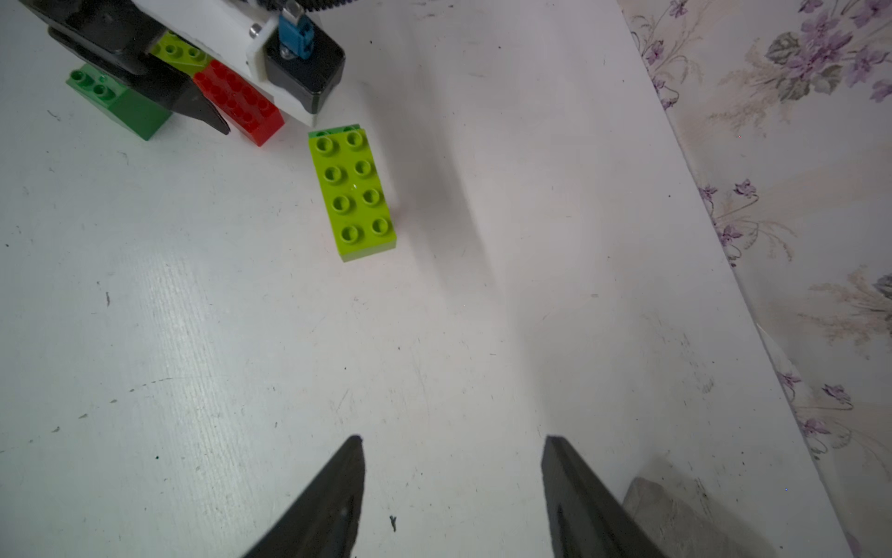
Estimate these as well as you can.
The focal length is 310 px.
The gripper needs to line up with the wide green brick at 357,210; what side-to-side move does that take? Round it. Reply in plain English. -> The horizontal offset in the image from the tool tip to the wide green brick at 357,210 is 5 cm left.
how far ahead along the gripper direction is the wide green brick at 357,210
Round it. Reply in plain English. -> The forward distance from the fingertips along the approach axis to the wide green brick at 357,210 is 11 cm.
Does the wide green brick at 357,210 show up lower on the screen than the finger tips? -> No.
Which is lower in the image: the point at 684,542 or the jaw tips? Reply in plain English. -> In the image, the point at 684,542 appears lower than the jaw tips.
